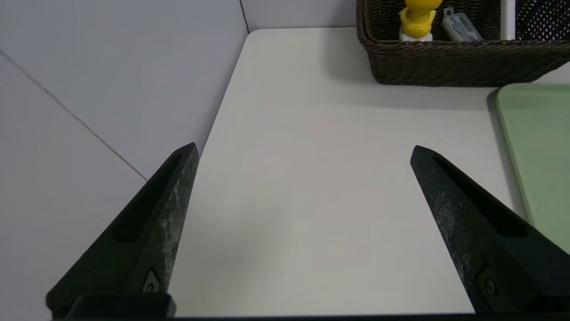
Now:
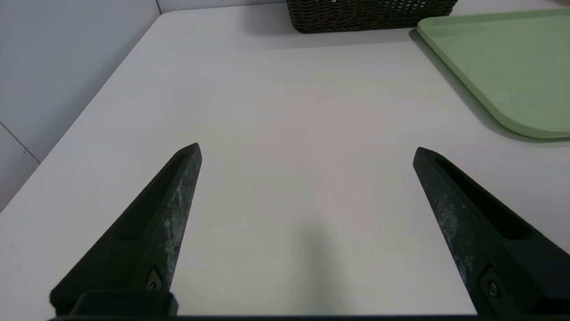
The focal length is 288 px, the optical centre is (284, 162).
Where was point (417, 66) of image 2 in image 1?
[482, 151]
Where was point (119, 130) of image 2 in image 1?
[227, 187]
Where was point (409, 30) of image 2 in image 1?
[490, 92]
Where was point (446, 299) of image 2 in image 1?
out of view
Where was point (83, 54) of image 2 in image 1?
[197, 109]
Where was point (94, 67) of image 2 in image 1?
[203, 114]
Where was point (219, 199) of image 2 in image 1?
[300, 272]
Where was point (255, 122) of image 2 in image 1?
[328, 200]
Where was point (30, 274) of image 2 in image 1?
[190, 304]
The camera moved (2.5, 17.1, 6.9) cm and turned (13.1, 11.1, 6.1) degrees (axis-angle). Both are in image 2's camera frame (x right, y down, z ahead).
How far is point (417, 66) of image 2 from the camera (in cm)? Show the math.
Match in image 1: (482, 151)
Lens distortion: small
Corrected for the turn = (482, 151) rotated by (-13.1, -11.1, -6.1) degrees = (411, 199)
Shift in y = 199 − 66 = 133 px
Pixels from centre = 199 − 162 = 37 px
Depth = (focal length × move down − pixels from centre × move ahead) / shift = (288 × 17.1 − 37 × 6.9) / 133 = (4924.8 − 255.3) / 133 = 4669.5 / 133 = 35.1 cm
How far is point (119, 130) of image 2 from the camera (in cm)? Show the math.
Match in image 1: (227, 187)
Lens distortion: small
Corrected for the turn = (227, 187) rotated by (-13.1, -11.1, -6.1) degrees = (168, 270)
Shift in y = 270 − 130 = 140 px
Pixels from centre = 270 − 162 = 108 px
Depth = (focal length × move down − pixels from centre × move ahead) / shift = (288 × 17.1 − 108 × 6.9) / 140 = (4924.8 − 745.2) / 140 = 4179.6 / 140 = 29.9 cm
